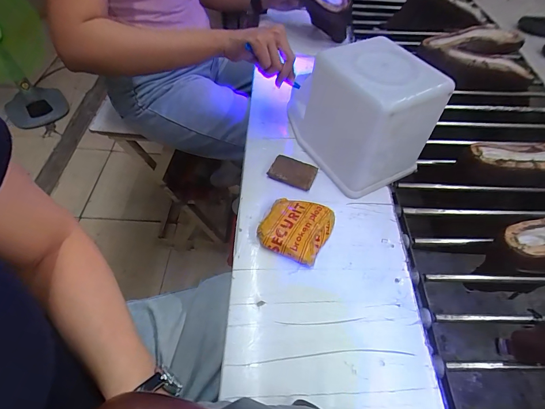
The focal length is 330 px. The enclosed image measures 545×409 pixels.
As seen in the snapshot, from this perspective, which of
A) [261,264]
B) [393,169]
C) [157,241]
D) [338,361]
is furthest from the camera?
[157,241]

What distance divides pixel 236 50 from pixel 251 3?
1.610 ft

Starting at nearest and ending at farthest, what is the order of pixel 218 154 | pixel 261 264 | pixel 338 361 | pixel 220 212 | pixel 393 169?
pixel 338 361 → pixel 261 264 → pixel 393 169 → pixel 218 154 → pixel 220 212

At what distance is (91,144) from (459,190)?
1.672 meters

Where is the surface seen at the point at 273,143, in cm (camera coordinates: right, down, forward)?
(0.1, -10.3, 55.6)

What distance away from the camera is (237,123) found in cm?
70.0

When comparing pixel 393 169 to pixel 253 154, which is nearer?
pixel 393 169

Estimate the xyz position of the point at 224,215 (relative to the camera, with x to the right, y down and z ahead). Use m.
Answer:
(-0.218, 0.049, 1.497)

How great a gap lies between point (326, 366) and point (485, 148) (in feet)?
1.489

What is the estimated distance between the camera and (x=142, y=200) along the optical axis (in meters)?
1.719

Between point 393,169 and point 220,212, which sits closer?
point 393,169

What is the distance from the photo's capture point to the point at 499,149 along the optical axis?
557 millimetres

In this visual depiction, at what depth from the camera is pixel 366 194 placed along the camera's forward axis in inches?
19.52

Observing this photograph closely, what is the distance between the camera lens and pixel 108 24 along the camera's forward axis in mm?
486

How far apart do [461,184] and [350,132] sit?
26.8cm

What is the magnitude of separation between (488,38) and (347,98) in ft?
1.972

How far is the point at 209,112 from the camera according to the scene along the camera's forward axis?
722mm

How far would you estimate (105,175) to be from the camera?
5.597 ft

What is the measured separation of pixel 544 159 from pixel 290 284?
47.5 cm

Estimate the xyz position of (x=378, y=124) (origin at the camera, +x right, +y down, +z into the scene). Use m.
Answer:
(0.125, -0.094, 0.386)

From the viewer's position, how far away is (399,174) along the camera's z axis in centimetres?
51.1

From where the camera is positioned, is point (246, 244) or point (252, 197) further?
point (252, 197)

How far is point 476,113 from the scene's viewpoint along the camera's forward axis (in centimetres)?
72.8
